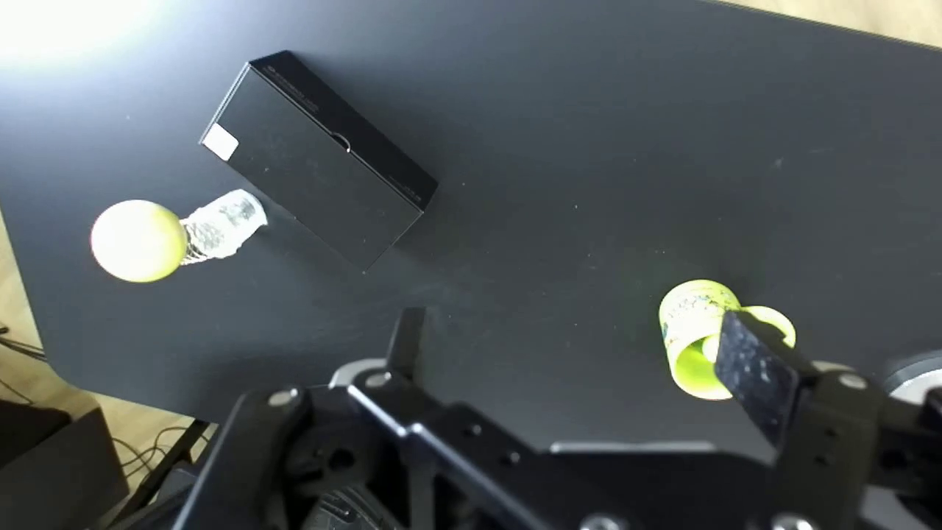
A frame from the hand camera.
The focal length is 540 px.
Input: Which of the yellow cup or the yellow ball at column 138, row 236 does not have the other one to its right, from the camera's view?
Output: The yellow cup.
Input: To wedge a folded napkin into the gap between the yellow cup and the yellow ball, which side of the yellow cup should it go against, from the camera's view: right or left?
Output: Left.
